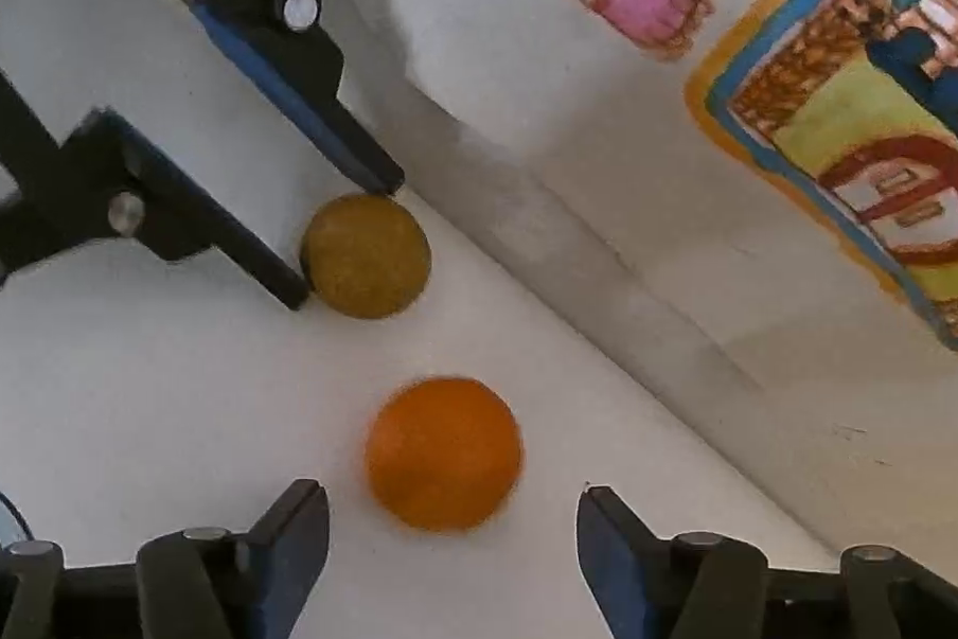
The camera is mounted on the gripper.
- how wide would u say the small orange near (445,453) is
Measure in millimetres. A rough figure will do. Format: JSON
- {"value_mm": 33}
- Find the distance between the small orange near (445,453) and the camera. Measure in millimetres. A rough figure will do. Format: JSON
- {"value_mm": 156}
